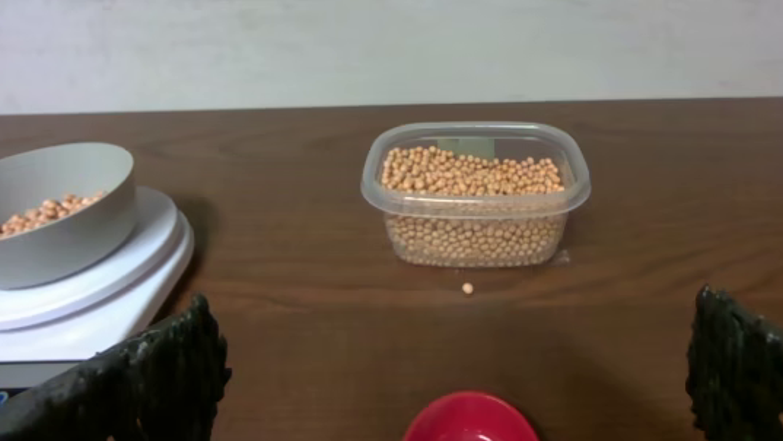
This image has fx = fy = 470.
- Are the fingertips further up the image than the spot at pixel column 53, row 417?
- Yes.
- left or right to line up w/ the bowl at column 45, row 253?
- The answer is left.
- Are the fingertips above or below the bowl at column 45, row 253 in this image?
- The fingertips appear below the bowl at column 45, row 253 in the image.
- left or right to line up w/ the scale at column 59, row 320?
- The answer is left.
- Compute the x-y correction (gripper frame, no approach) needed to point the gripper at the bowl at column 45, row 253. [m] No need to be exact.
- Aligning the claw with the bowl at column 45, row 253 in the end effector's frame takes 0.23 m to the left and 0.08 m down.
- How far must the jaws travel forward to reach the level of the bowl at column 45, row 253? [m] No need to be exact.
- 0.15 m from the fingertips.
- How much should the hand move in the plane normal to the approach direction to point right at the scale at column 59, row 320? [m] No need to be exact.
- Move 0.24 m to the left and 0.13 m down.
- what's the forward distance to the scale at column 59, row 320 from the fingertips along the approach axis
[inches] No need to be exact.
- Looks like 6 in.
